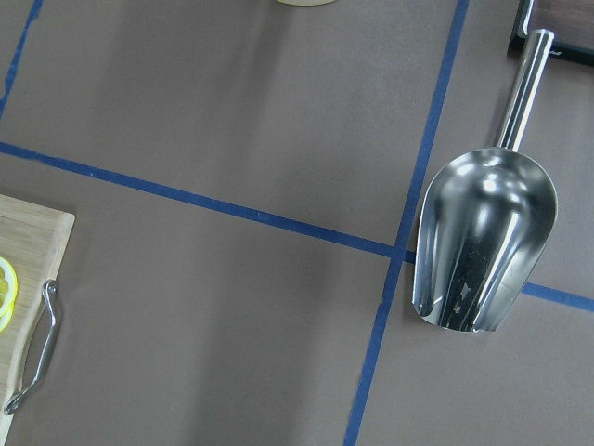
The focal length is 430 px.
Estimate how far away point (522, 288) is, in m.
0.330
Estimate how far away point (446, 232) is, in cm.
34.1
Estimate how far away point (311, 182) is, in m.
0.378
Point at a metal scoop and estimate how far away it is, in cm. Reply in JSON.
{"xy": [489, 204], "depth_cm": 33.3}
